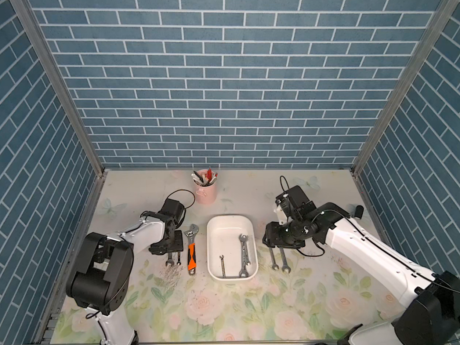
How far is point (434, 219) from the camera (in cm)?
82.9
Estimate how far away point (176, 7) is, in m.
0.775
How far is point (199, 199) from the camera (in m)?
1.079
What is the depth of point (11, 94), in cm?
73.4
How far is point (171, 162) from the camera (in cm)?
124.3
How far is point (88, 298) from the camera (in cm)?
48.5
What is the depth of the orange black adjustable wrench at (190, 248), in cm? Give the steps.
Edge pixels: (189, 272), (192, 223)
Physical size: about 18.6 cm
Size in the image = sqrt((192 - 189)^2 + (272 - 223)^2) = 49 px
Focal length: about 270 px
Depth = focal length * physical size / size in the image = 270 * 18.6 / 49 = 102.5 cm
